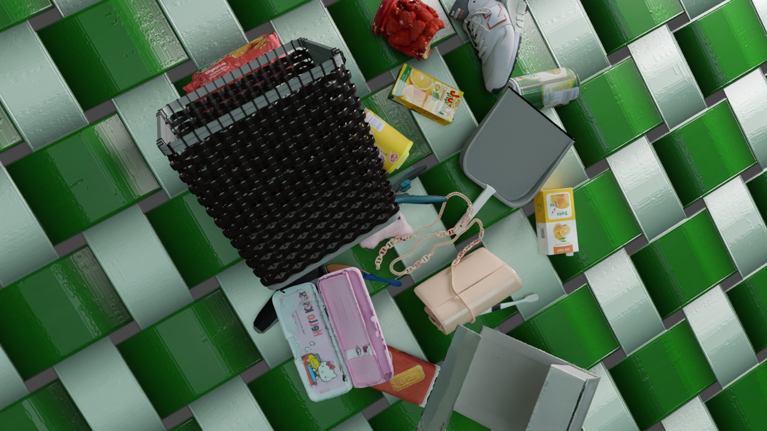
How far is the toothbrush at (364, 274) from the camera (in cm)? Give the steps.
Edge pixels: (326, 266), (401, 282)
Physical size parallel to the image plane ~ 13.4 cm
Apparent size = sqrt((401 - 326)**2 + (282 - 266)**2) = 77 px
Focal length ~ 550 px
Depth = focal length * physical size / apparent size = 550 * 13.4 / 77 = 95.7 cm
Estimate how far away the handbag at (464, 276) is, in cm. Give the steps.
Edge pixels: (447, 195), (520, 288)
Physical size parallel to the image plane ~ 19.7 cm
Apparent size = sqrt((520 - 447)**2 + (288 - 195)**2) = 118 px
Depth = focal length * physical size / apparent size = 550 * 19.7 / 118 = 91.8 cm
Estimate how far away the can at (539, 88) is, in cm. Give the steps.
Edge pixels: (513, 89), (577, 75)
Physical size parallel to the image plane ~ 11.8 cm
Apparent size = sqrt((577 - 513)**2 + (89 - 75)**2) = 66 px
Depth = focal length * physical size / apparent size = 550 * 11.8 / 66 = 98.3 cm
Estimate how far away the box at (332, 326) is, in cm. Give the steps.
Edge pixels: (321, 276), (360, 388)
Physical size parallel to the image plane ~ 19.4 cm
Apparent size = sqrt((360 - 321)**2 + (388 - 276)**2) = 119 px
Depth = focal length * physical size / apparent size = 550 * 19.4 / 119 = 89.7 cm
